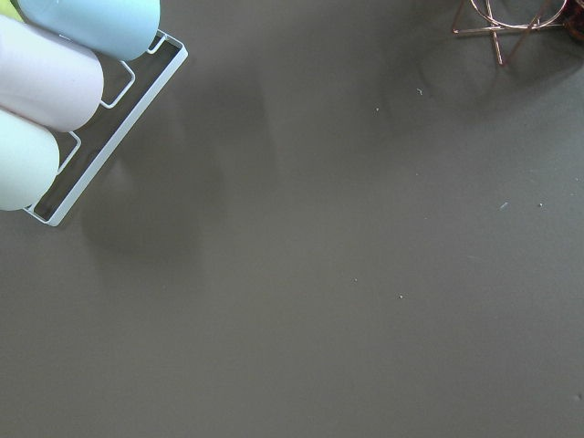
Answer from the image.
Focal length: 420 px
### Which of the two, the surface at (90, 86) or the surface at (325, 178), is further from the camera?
The surface at (325, 178).

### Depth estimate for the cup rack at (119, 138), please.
0.430 metres.

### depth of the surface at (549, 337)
0.359 metres.

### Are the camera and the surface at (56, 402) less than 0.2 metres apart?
No.

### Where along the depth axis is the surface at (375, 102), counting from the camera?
0.422 metres.

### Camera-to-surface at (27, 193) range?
0.325 metres.

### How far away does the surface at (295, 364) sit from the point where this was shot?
0.369 metres.

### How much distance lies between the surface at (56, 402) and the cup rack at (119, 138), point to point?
0.254 metres.

